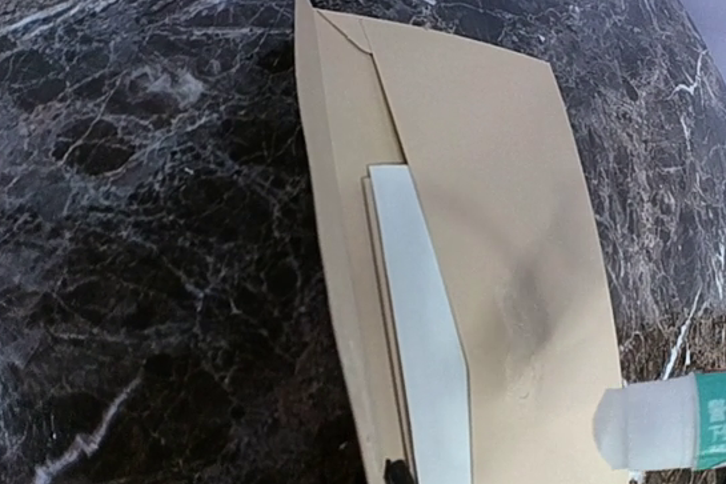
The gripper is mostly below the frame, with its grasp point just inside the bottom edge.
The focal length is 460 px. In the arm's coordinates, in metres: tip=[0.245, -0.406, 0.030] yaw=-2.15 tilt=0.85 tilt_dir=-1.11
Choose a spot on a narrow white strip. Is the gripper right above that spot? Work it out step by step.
Narrow white strip: at (428, 338)
Spot straight below the gripper: (353, 466)
Offset right in the image ≈ 0.021 m
Offset up in the image ≈ 0.034 m
Image right, in the arm's axes = (cos(yaw), sin(yaw)) = (cos(-2.15), sin(-2.15)) = (-0.547, -0.837)
Image up, in the arm's axes = (-sin(yaw), cos(yaw)) = (0.837, -0.547)
Move = offset right × image right + offset up × image up = 0.021 × (-0.547, -0.837) + 0.034 × (0.837, -0.547) = (0.017, -0.036) m
New position = tip + move = (0.245, -0.406) + (0.017, -0.036) = (0.262, -0.442) m
Distance to move = √(0.017² + (-0.036)²) = 0.040 m
Lined up (within 0.02 m)? 0.040 ≥ 0.02, so no
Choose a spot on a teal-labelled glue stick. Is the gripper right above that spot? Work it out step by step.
Teal-labelled glue stick: at (709, 420)
Spot straight below the gripper: (353, 466)
Offset right in the image ≈ 0.043 m
Offset up in the image ≈ 0.010 m
Image right, in the arm's axes = (cos(yaw), sin(yaw)) = (cos(-2.15), sin(-2.15)) = (-0.547, -0.837)
Image up, in the arm's axes = (-sin(yaw), cos(yaw)) = (0.837, -0.547)
Move = offset right × image right + offset up × image up = 0.043 × (-0.547, -0.837) + 0.010 × (0.837, -0.547) = (-0.015, -0.041) m
New position = tip + move = (0.245, -0.406) + (-0.015, -0.041) = (0.230, -0.447) m
Distance to move = √((-0.015)² + (-0.041)²) = 0.044 m
Lined up (within 0.02 m)? 0.044 ≥ 0.02, so no
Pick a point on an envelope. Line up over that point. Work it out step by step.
Envelope: at (448, 107)
Spot straight below the gripper: (353, 466)
Offset right in the image ≈ 0.034 m
Offset up in the image ≈ 0.109 m
Image right, in the arm's axes = (cos(yaw), sin(yaw)) = (cos(-2.15), sin(-2.15)) = (-0.547, -0.837)
Image up, in the arm's axes = (-sin(yaw), cos(yaw)) = (0.837, -0.547)
Move = offset right × image right + offset up × image up = 0.034 × (-0.547, -0.837) + 0.109 × (0.837, -0.547) = (0.073, -0.088) m
New position = tip + move = (0.245, -0.406) + (0.073, -0.088) = (0.318, -0.494) m
Distance to move = √(0.073² + (-0.088)²) = 0.114 m
Lined up before moving (within 0.02 m)? 0.114 ≥ 0.02, so no
